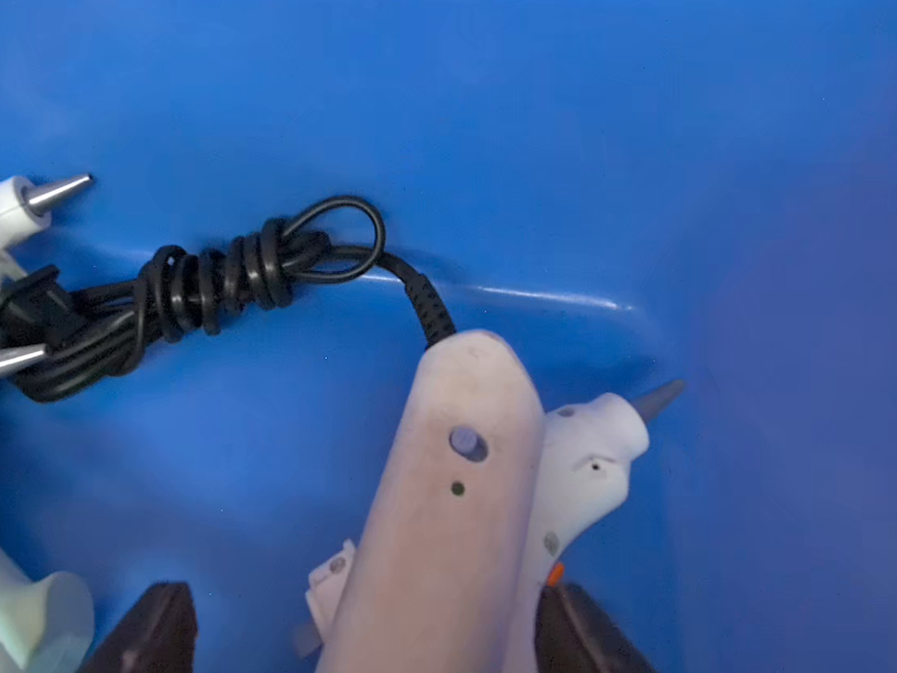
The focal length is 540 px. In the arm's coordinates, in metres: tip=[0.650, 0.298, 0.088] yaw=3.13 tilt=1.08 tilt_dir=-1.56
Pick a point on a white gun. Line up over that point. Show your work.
White gun: pixel (430, 536)
Spot straight below the gripper: (380, 627)
Gap right in the picture ≈ 0.011 m
Gap up in the picture ≈ 0.016 m
Picture right, in the arm's axes = (cos(yaw), sin(yaw)) = (cos(3.13), sin(3.13)) = (-1.000, 0.012)
Picture up, in the arm's axes = (-sin(yaw), cos(yaw)) = (-0.012, -1.000)
Move = gap right × picture right + gap up × picture up = 0.011 × (-1.000, 0.012) + 0.016 × (-0.012, -1.000) = (-0.011, -0.016) m
Goal = tip + move = (0.650, 0.298) + (-0.011, -0.016) = (0.639, 0.282) m
Distance to move = √((-0.011)² + (-0.016)²) = 0.019 m
Already lined up (within 0.02 m)? 0.019 < 0.02, so yes
